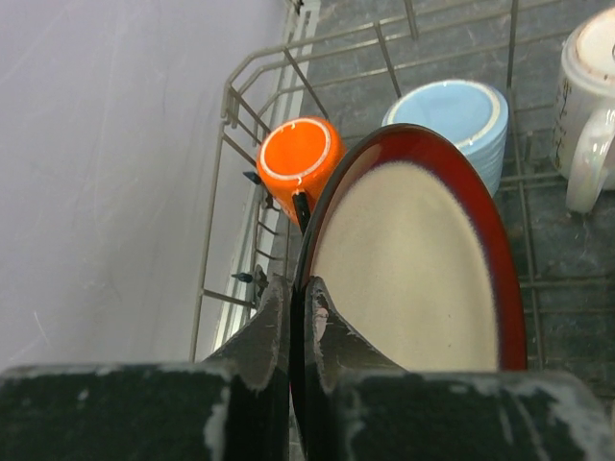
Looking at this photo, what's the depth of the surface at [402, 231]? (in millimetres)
205 mm

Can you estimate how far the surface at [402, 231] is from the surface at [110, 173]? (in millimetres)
301 mm

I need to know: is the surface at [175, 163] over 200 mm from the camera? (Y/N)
Y

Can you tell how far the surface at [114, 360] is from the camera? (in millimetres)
409 mm

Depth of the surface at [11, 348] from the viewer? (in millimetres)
318 mm

